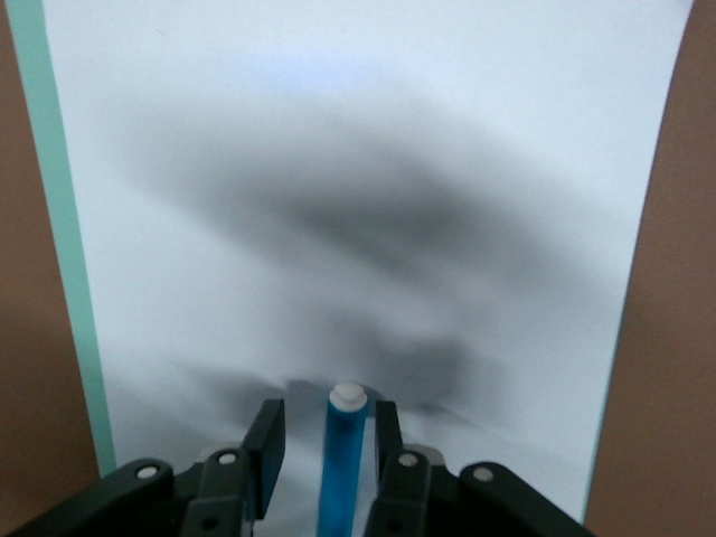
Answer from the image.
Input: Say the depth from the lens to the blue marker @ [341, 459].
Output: 18 centimetres.
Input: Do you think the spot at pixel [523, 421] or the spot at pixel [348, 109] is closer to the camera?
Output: The spot at pixel [348, 109].
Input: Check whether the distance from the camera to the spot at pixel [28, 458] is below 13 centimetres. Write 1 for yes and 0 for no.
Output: 0
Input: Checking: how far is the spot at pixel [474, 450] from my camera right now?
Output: 18 centimetres.
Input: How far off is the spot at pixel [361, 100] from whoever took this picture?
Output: 15 centimetres.
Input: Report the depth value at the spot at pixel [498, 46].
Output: 14 centimetres.
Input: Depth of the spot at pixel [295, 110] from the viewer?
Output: 15 centimetres.
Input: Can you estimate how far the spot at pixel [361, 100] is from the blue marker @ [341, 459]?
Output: 14 centimetres.
